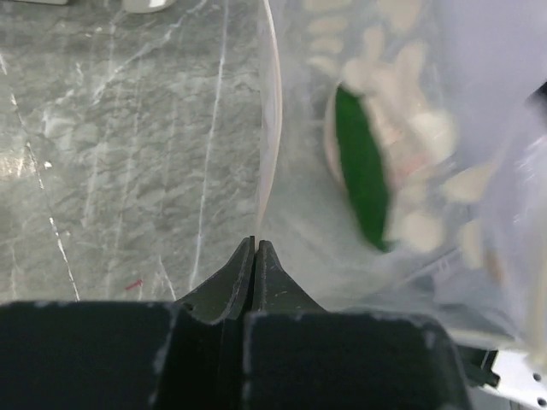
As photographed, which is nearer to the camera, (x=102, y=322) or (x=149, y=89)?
(x=102, y=322)

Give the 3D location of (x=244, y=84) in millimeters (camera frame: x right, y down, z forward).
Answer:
(-31, -136, 371)

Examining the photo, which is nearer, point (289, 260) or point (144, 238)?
point (144, 238)

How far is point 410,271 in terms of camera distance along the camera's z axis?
0.494 metres

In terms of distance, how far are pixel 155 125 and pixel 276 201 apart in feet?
0.515

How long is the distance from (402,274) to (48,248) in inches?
17.45

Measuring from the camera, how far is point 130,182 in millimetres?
316

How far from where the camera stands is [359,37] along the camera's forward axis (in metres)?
0.451

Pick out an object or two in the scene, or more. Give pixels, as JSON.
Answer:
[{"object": "zipper", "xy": [272, 128]}, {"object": "green pepper", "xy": [363, 166]}]

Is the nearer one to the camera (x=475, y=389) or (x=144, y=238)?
(x=144, y=238)

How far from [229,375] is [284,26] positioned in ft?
1.373

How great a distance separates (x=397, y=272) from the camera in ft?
1.611

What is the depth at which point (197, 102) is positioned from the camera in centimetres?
34.5

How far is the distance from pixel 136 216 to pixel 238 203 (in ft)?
0.349

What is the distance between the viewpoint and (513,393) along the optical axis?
1.078ft

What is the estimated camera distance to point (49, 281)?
0.937ft

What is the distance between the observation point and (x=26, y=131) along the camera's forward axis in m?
0.275

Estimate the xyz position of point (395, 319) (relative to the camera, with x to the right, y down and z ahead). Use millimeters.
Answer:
(12, 11, 33)
